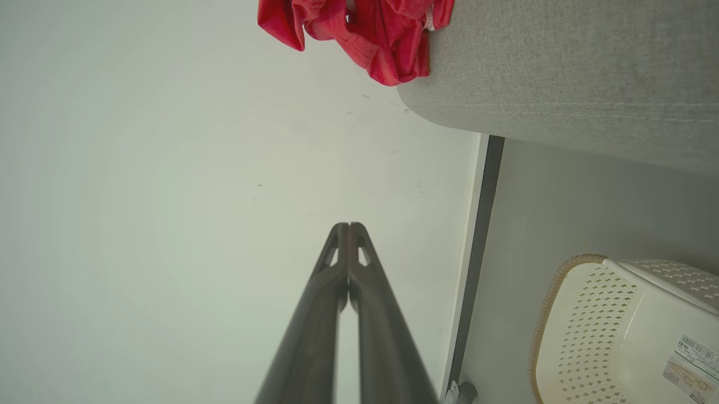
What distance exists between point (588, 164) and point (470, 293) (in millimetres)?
498

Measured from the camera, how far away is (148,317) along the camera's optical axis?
73.9 centimetres

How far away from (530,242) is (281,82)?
633mm

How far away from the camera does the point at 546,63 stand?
0.501ft

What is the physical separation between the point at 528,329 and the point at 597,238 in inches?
11.05

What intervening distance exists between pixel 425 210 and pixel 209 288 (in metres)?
0.61

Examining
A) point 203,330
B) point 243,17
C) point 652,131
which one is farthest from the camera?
point 203,330

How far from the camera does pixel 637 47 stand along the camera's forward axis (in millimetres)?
107

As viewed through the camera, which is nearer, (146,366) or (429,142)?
(429,142)

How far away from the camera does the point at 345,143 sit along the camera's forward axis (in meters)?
0.61

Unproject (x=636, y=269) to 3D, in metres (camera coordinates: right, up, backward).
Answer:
(0.309, -0.050, -0.289)

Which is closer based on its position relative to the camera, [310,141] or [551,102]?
[551,102]

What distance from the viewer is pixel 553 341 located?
1.425ft

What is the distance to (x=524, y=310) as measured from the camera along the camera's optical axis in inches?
24.93

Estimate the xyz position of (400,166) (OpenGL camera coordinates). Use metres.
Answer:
(0.097, 0.138, -0.647)

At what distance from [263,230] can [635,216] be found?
713 mm

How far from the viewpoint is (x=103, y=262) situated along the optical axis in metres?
0.65

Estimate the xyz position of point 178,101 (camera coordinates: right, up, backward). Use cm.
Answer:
(-36.3, 24.7, -53.1)

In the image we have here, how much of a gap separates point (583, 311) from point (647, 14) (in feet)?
1.47

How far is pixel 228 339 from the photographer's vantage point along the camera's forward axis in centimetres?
81.4

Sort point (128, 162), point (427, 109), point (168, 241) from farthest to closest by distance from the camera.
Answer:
point (168, 241) → point (128, 162) → point (427, 109)

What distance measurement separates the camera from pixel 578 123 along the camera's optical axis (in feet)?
0.54

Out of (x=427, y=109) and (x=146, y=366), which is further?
(x=146, y=366)
